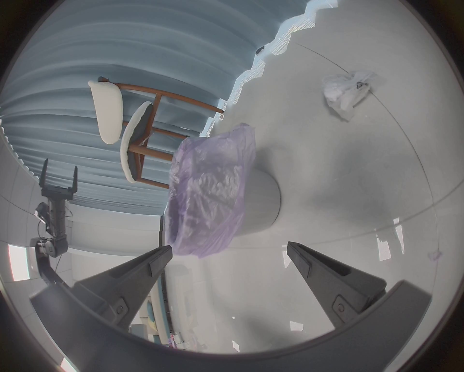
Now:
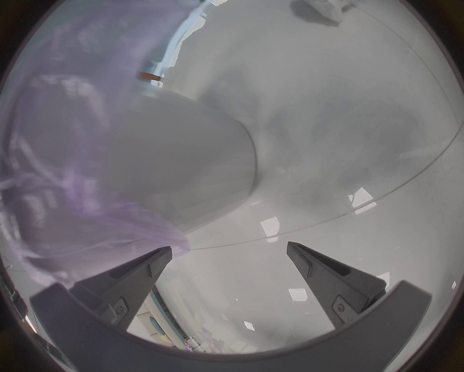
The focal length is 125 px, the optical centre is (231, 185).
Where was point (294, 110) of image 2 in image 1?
[302, 180]
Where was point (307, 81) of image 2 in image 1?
[313, 164]
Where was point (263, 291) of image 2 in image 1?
[261, 286]
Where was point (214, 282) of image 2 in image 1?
[228, 275]
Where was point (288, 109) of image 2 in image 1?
[298, 179]
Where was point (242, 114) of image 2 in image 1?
[275, 172]
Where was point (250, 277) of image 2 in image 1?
[255, 273]
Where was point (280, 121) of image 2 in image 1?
[293, 184]
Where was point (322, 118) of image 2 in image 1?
[314, 189]
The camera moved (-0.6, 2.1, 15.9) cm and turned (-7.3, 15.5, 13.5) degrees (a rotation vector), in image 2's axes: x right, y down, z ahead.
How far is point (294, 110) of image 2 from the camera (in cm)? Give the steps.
Same point in image 1: (302, 180)
Lens distortion: too large to triangulate
Depth: about 13.8 cm
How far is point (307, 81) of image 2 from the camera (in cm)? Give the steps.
Same point in image 1: (313, 164)
Lens distortion: too large to triangulate
Depth: about 11.7 cm
